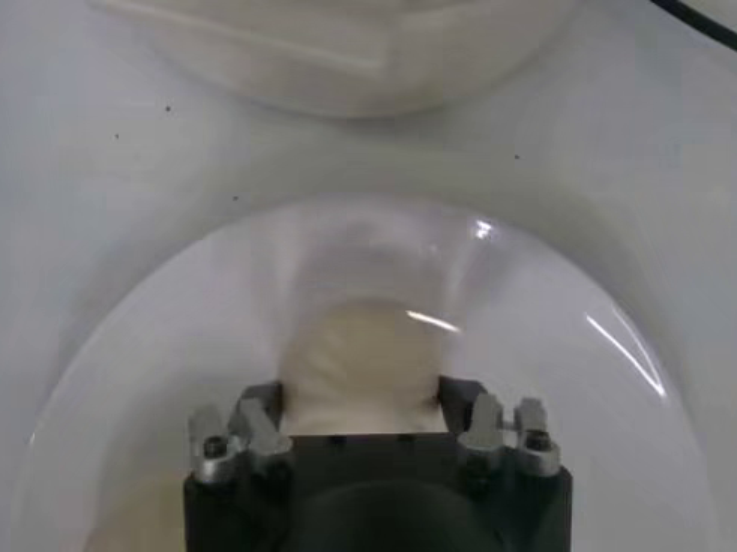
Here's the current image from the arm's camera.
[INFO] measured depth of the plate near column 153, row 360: 22.3 cm
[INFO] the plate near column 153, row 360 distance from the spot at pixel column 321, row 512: 14.9 cm
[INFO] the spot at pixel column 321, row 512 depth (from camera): 10.4 cm
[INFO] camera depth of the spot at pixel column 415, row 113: 27.2 cm
